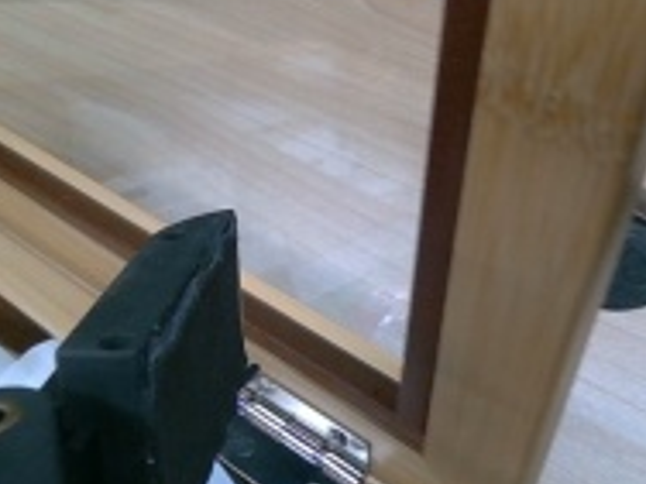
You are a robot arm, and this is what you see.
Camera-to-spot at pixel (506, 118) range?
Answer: The spot at pixel (506, 118) appears at a camera distance of 81 mm.
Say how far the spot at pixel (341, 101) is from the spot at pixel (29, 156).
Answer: Going straight from the spot at pixel (341, 101) to the spot at pixel (29, 156) covers 141 mm.
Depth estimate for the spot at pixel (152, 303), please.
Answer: The depth of the spot at pixel (152, 303) is 77 mm.
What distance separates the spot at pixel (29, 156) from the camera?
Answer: The spot at pixel (29, 156) is at a depth of 183 mm.
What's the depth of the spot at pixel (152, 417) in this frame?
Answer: The spot at pixel (152, 417) appears at a camera distance of 70 mm.
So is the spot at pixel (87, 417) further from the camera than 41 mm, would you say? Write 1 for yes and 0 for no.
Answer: 1
